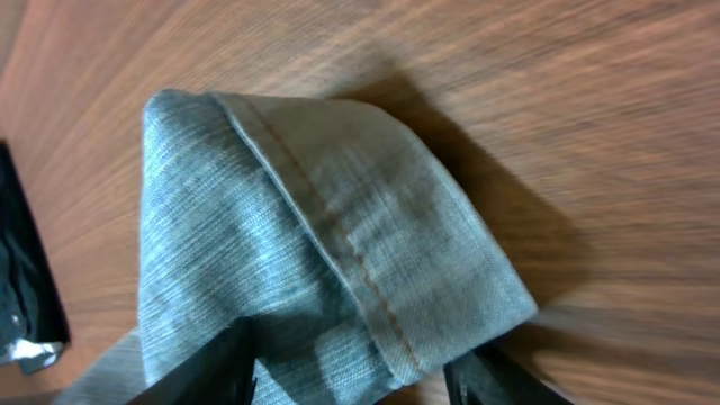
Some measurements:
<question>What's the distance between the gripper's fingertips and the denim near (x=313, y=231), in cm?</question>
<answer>3.5 cm</answer>
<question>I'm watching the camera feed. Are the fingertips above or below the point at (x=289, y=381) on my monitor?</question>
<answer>above</answer>
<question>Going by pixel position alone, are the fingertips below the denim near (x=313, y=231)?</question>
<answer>yes</answer>
